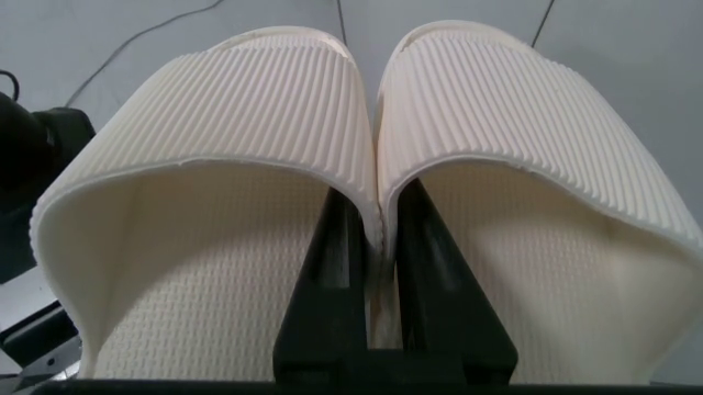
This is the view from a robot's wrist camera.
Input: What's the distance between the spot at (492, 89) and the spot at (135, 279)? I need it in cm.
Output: Approximately 13cm.
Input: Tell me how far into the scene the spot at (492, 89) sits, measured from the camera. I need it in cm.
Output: That's 11cm.
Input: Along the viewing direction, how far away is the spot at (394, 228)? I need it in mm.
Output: 91mm from the camera.
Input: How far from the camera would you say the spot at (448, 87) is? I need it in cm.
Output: 11cm from the camera.
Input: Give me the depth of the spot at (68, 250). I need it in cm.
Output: Maybe 10cm.
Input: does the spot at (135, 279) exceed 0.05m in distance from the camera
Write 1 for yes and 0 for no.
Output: 1
